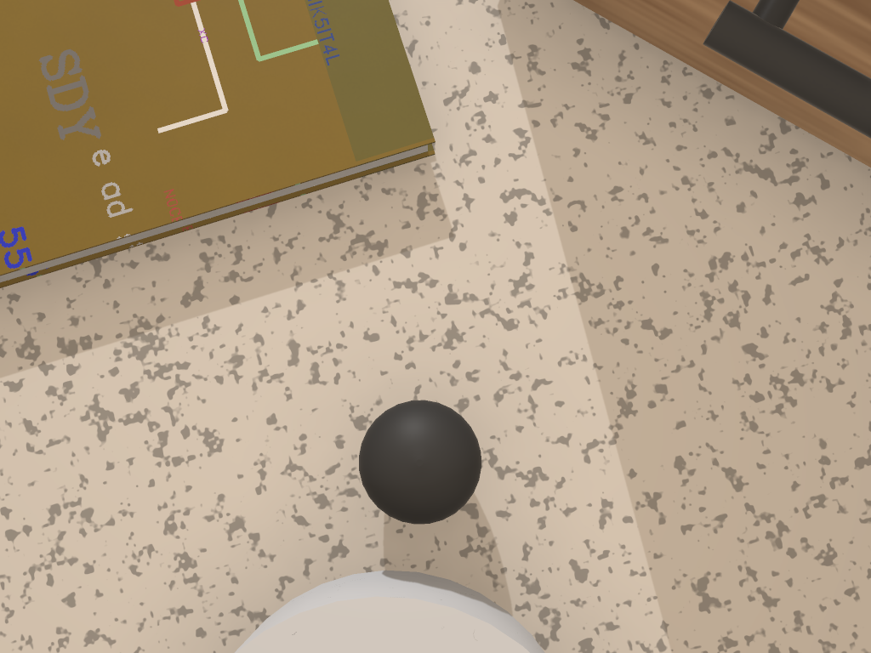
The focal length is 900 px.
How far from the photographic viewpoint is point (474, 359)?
0.29 meters

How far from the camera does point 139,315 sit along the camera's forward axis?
0.941ft

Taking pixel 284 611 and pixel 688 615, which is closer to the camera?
pixel 284 611

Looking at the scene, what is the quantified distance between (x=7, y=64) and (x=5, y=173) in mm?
36

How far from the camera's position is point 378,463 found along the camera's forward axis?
25.0cm

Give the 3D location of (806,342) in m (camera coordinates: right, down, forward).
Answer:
(0.118, 0.005, 0.287)

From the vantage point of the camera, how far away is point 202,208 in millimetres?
278

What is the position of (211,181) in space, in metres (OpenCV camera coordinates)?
(-0.069, -0.045, 0.279)

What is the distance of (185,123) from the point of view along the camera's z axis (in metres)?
0.28

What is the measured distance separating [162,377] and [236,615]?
77 mm

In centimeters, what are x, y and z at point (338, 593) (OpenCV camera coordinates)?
(-2.6, 7.2, 24.2)

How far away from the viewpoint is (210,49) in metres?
0.28

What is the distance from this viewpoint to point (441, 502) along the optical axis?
0.25m

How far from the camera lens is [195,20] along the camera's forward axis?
0.29m

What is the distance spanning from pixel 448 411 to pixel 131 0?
0.17 m

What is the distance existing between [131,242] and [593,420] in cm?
15.8

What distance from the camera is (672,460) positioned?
0.924 ft

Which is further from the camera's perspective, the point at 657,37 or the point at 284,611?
the point at 657,37

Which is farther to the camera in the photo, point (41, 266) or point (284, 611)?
point (41, 266)

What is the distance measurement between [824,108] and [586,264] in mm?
98
